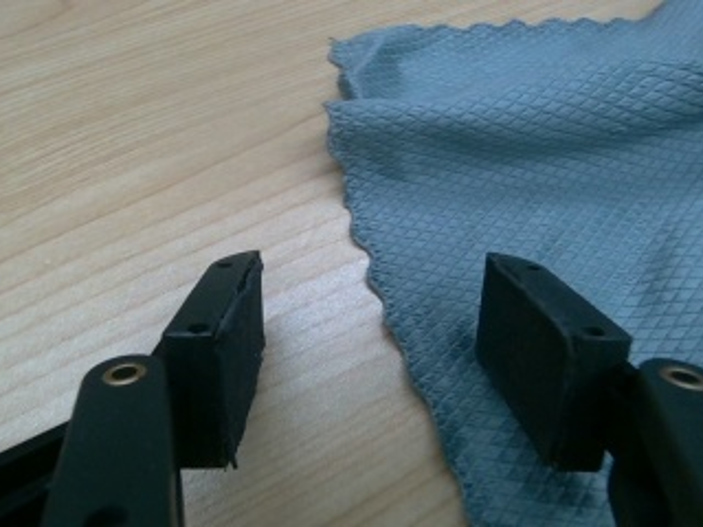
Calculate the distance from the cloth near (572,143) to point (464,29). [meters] ~0.063 meters
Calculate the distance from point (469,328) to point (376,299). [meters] ~0.025 meters
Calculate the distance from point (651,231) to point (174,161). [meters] ~0.131 meters
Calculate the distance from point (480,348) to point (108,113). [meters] ~0.128 meters
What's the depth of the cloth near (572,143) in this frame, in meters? ~0.133 meters
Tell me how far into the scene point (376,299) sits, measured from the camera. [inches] ~4.5 inches
